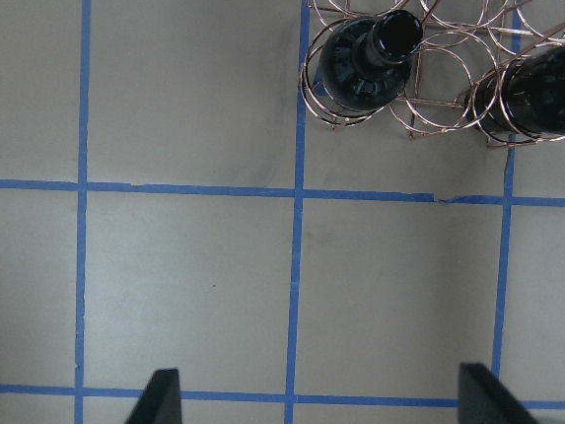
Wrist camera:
Q1. Find the depth of the spot at x=128, y=213. Use centimeters. Roughly is fine.
A1. About 52 cm.

Q2. If I'm looking through this camera, how far away is the spot at x=177, y=27 in centimeters? Roughly is fine.
A2. Maybe 50 cm.

Q3. How far is the spot at x=30, y=177 from where the picture was taken in centimeters? Roughly is fine.
A3. Roughly 51 cm.

Q4. What's the camera's distance to the spot at x=319, y=250 in centimeters? Roughly is fine.
A4. It's 52 cm away.

Q5. How far back from the lens is the spot at x=223, y=91 in centimeters? Roughly is fine.
A5. 51 cm from the camera.

Q6. What depth does the camera see the spot at x=225, y=72 at in centimeters? Roughly is fine.
A6. That's 51 cm.

